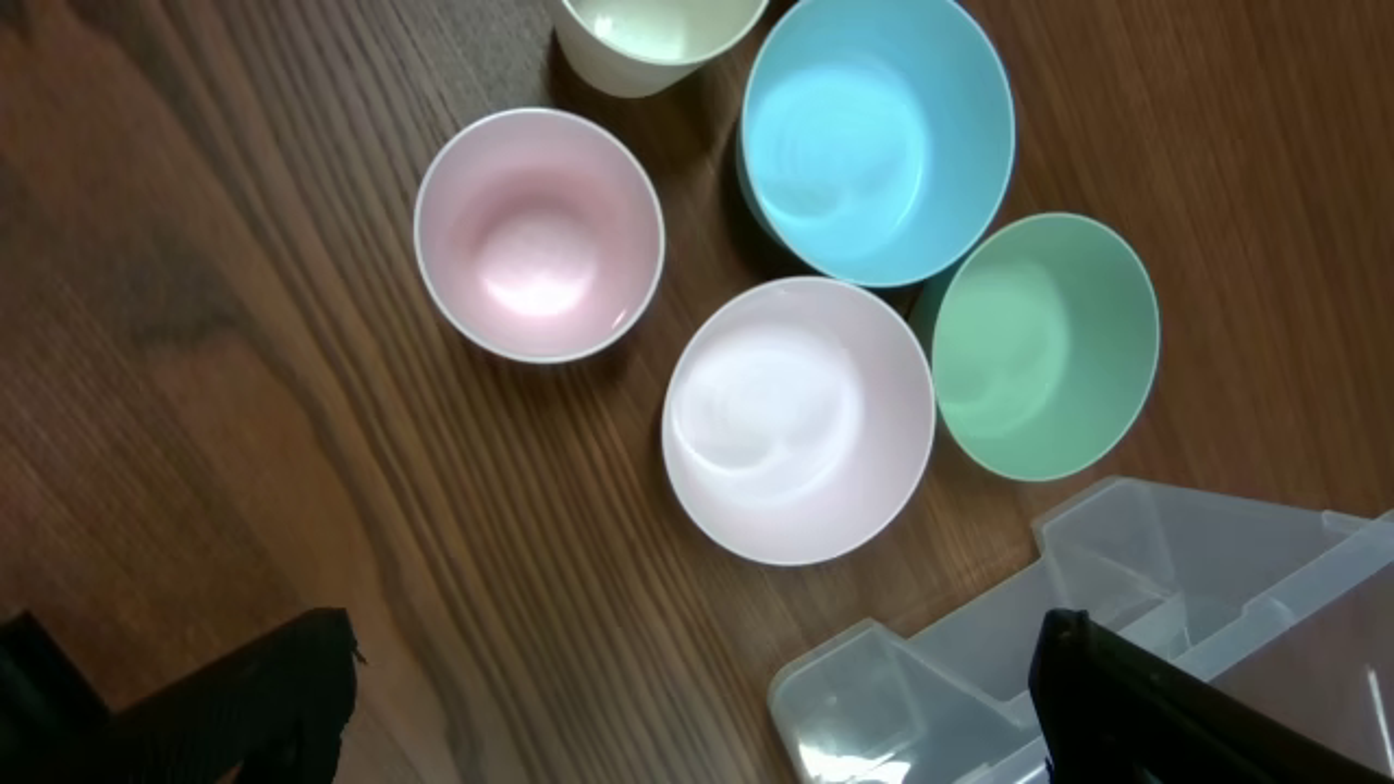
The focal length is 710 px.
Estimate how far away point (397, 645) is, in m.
0.307
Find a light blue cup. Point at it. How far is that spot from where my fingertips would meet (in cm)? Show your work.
Where the fingertips would meet: pixel (691, 643), depth ≈ 9.5 cm
Light blue cup: pixel (878, 123), depth ≈ 32.3 cm
Ahead = object depth − fingertip depth = 32.3 − 9.5 = 22.8 cm
Right of the fingertips ≈ 8.4 cm
Down from the fingertips ≈ -15.8 cm
Straight-line distance = √(ahead² + right² + down²) = √(22.8² + 8.4² + (-15.8)²) = 29.0 cm
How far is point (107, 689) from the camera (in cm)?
28.2
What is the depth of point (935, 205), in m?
0.318
